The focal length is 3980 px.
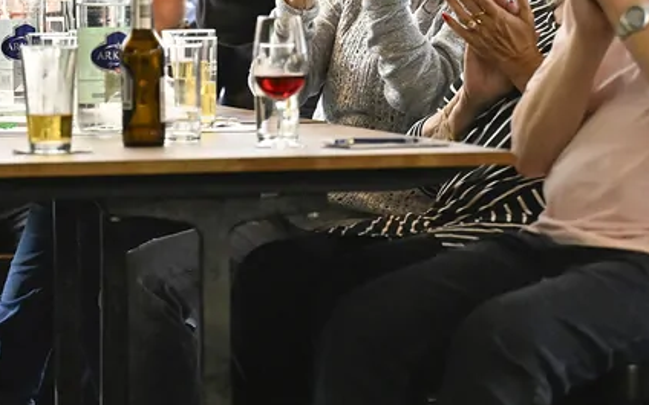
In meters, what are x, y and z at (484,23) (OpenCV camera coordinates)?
(0.24, -0.27, 6.04)

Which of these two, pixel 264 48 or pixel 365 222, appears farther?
pixel 365 222

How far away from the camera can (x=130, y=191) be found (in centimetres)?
485

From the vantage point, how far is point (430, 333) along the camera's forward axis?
17.4ft

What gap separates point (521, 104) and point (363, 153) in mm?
796

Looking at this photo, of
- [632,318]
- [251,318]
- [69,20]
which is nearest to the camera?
[632,318]

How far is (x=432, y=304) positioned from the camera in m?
5.38

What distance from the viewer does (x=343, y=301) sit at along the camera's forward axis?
549 centimetres

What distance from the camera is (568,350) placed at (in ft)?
16.3

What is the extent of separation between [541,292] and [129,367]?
107 centimetres

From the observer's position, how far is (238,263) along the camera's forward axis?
6.26 meters

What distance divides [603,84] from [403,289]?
1.52ft

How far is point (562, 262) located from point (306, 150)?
0.58 meters

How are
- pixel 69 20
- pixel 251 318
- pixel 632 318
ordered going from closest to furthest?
pixel 632 318 → pixel 251 318 → pixel 69 20

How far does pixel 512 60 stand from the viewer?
237 inches

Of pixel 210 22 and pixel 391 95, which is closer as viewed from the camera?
pixel 391 95

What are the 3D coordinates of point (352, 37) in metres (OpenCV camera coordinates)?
(0.05, -0.28, 6.71)

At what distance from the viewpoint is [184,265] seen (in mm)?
6532

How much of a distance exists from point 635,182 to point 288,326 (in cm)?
75

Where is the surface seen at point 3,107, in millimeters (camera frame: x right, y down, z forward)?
(-555, -164, 6884)

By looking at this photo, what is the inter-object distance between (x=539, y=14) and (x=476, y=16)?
349 millimetres

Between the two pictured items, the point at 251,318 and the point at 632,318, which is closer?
the point at 632,318

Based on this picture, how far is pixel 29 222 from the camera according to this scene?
8080mm
